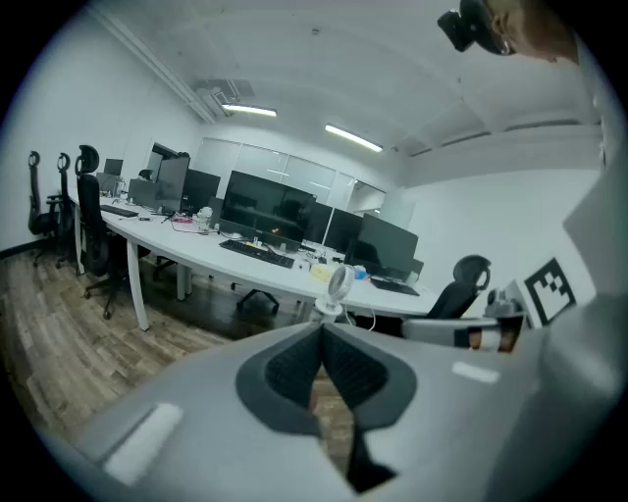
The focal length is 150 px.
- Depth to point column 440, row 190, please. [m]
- about 2.173 m
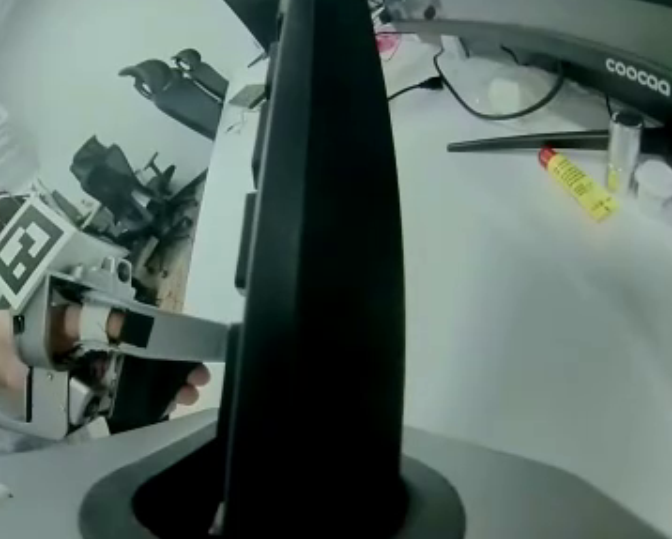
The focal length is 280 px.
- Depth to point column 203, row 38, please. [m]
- about 2.054 m
